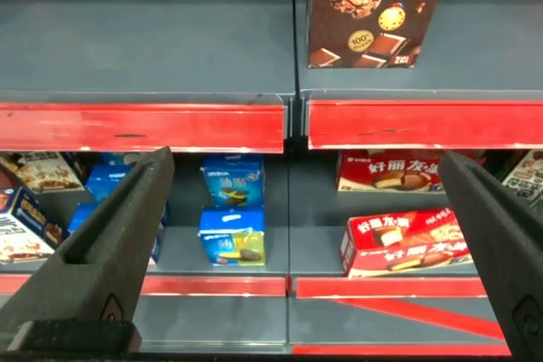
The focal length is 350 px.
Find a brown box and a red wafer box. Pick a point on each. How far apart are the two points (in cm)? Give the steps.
Brown box: at (368, 13), depth ≈ 25.2 cm
Red wafer box: at (395, 243), depth ≈ 52.5 cm
Offset across the image ≈ 25.0 cm
Depth offset = 52.5 - 25.2 = 27.3 cm
Straight-line distance = sqrt(offset across the image^2 + depth offset^2) = sqrt(25.0^2 + 27.3^2) = 37.0 cm
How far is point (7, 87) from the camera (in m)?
0.28
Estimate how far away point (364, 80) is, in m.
0.28
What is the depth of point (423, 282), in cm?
60.3
